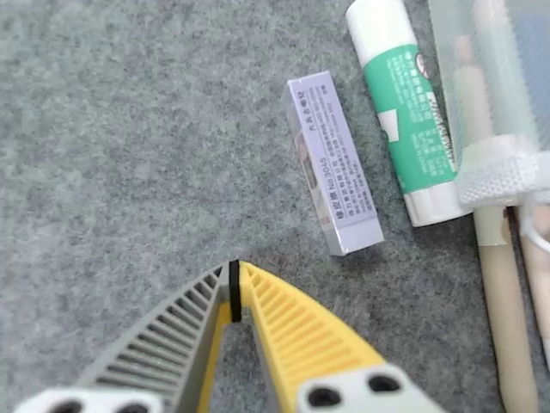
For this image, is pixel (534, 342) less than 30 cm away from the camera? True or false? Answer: True
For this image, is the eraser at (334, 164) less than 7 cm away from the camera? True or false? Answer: False
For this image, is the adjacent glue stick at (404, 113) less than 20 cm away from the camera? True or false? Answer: True
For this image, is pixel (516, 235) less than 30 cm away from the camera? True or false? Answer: True
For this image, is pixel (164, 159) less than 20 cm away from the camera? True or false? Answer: True
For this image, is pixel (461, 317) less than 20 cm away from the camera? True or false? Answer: True
